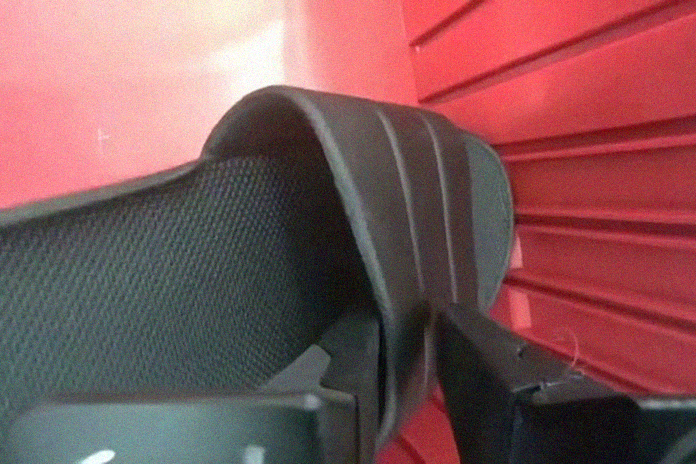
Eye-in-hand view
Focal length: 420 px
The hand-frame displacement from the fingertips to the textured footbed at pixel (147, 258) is 6cm to the left, 2cm up and 2cm back.
